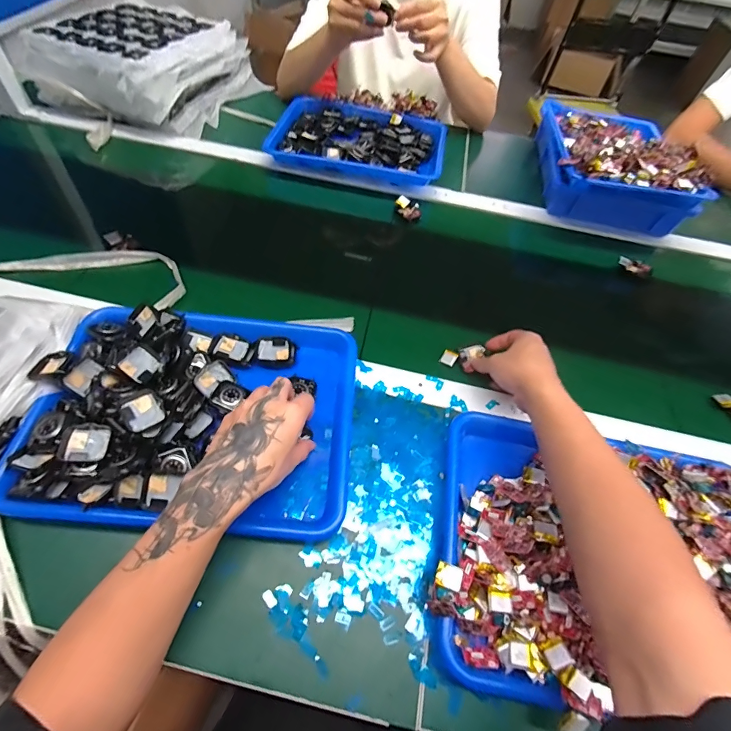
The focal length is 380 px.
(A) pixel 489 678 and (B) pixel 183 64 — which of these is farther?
(B) pixel 183 64

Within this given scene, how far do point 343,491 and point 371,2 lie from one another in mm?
738

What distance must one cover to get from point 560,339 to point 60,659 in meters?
0.671

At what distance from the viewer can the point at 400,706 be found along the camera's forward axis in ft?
1.020

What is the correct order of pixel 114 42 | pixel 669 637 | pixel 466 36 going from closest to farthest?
pixel 669 637, pixel 114 42, pixel 466 36

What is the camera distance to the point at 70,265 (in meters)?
0.528

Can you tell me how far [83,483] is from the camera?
0.354m

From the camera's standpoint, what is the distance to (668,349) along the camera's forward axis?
1.078 metres

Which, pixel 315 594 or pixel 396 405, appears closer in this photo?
pixel 315 594

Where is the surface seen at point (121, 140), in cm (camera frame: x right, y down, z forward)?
(-47.1, -43.0, 72.8)

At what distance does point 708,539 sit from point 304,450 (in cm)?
39.7

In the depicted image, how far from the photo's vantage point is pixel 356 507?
393mm

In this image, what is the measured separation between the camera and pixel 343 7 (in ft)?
2.058

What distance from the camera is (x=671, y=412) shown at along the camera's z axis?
1.611ft

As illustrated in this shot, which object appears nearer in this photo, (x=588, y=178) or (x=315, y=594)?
(x=315, y=594)

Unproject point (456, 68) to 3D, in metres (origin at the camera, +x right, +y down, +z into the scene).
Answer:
(0.170, -0.559, 0.742)

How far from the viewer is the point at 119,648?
0.261m

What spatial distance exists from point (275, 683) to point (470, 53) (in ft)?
3.642

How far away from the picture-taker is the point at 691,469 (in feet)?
1.398

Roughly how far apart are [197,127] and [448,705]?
0.970 metres

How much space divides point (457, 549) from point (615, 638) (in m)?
0.139

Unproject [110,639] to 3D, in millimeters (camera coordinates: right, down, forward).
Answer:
(-180, 195, 261)

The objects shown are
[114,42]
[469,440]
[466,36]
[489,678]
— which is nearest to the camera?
[489,678]
